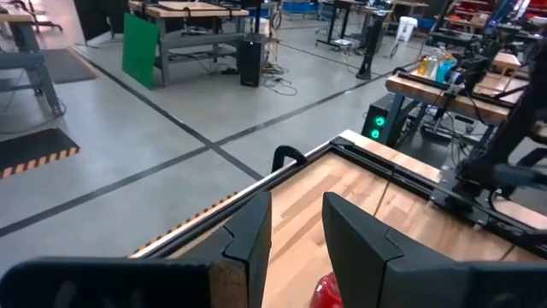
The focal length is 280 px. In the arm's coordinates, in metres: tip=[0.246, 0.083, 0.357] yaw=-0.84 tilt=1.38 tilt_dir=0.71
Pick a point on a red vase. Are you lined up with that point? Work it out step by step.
Red vase: at (327, 285)
Where the gripper would land, going straight down: below the picture
Error right in the picture ≈ 0.069 m
Error up in the picture ≈ 0.101 m
Picture right, in the arm's axes = (cos(yaw), sin(yaw)) = (cos(-0.84), sin(-0.84)) = (0.667, -0.745)
Picture up, in the arm's axes = (-sin(yaw), cos(yaw)) = (0.745, 0.667)
Move = error right × picture right + error up × picture up = 0.069 × (0.667, -0.745) + 0.101 × (0.745, 0.667) = (0.121, 0.016) m
New position = tip + move = (0.246, 0.083) + (0.121, 0.016) = (0.367, 0.099) m
Length of the move = √(0.121² + 0.016²) = 0.122 m
Lined up (within 0.02 m)? 0.122 ≥ 0.02, so no
